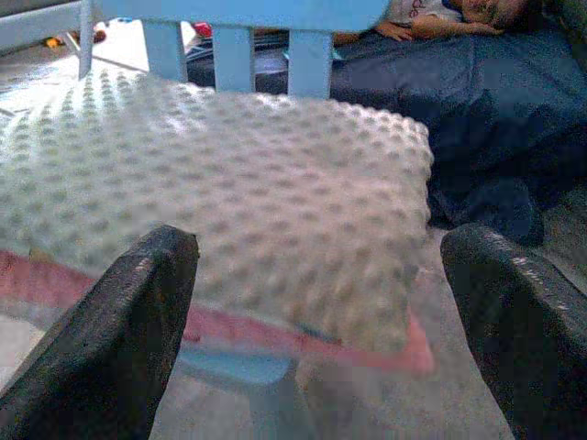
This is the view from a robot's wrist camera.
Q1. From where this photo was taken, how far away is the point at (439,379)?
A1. 56.8 centimetres

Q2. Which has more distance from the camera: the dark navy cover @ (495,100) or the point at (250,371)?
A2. The dark navy cover @ (495,100)

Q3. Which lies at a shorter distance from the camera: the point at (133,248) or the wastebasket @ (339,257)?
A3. I can't spot any wastebasket.

